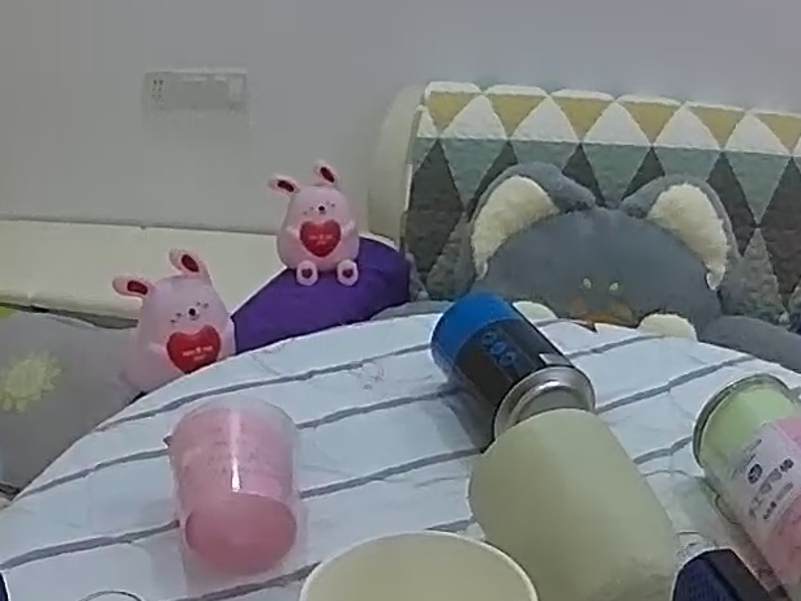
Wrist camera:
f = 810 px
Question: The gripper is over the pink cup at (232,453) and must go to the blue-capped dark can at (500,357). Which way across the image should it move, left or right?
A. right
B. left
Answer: A

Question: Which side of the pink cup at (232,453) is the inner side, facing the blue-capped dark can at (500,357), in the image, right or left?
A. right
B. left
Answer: A

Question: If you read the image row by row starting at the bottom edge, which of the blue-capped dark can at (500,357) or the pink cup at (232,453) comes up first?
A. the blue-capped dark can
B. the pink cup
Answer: B

